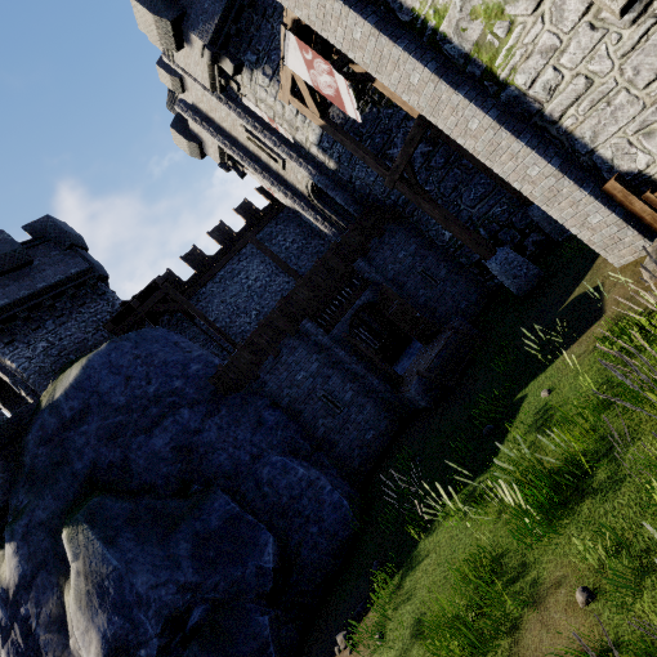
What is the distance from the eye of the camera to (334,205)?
63.7 ft

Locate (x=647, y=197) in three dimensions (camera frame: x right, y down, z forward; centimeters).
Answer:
(570, -235, 713)

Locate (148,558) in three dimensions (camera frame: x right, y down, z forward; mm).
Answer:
(-4067, 5181, 9787)

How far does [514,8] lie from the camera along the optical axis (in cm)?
635

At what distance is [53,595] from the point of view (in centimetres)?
1078

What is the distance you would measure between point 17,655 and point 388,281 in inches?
573

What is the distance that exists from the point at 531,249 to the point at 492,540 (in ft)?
36.7

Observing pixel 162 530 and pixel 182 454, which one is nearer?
pixel 162 530

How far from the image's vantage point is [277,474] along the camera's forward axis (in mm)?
11653

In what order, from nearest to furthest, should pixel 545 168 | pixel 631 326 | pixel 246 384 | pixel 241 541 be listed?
1. pixel 631 326
2. pixel 545 168
3. pixel 241 541
4. pixel 246 384

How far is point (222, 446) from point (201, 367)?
3.05 m

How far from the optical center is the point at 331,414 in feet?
45.1

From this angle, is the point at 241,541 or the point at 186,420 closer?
the point at 241,541

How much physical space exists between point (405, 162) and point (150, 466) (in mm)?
11193

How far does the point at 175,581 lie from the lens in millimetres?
9426

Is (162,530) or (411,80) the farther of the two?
(162,530)

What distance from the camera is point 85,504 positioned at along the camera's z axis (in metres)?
10.8

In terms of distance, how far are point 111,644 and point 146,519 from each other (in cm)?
236

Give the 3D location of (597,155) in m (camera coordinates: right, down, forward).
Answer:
(4.97, -3.22, 7.35)

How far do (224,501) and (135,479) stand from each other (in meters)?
2.79

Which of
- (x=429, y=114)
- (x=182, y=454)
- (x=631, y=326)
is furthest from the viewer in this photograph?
(x=182, y=454)

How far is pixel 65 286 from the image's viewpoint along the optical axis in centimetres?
1776

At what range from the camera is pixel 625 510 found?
4.16 meters
